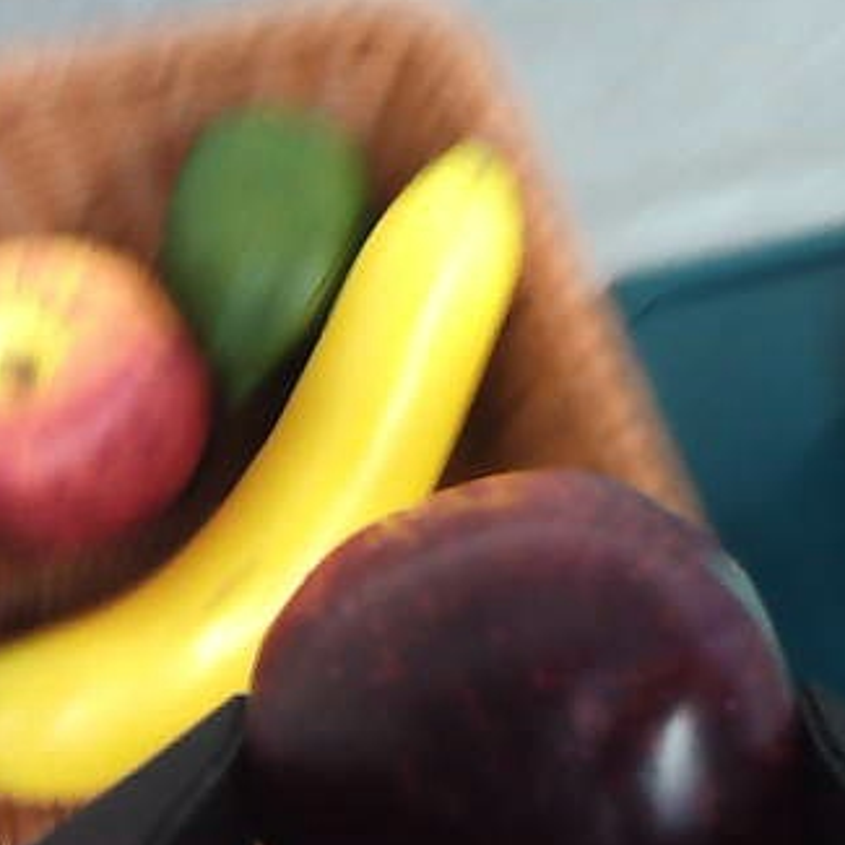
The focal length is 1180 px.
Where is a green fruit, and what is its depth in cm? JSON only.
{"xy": [266, 235], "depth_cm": 29.6}
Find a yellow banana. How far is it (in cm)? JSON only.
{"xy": [240, 547], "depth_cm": 27.8}
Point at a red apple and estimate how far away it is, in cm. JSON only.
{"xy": [48, 391], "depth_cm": 26.4}
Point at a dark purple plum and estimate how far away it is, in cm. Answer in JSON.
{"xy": [526, 765], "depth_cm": 9.4}
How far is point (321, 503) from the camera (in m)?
0.280
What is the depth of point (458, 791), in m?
0.095
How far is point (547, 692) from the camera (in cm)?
9.6
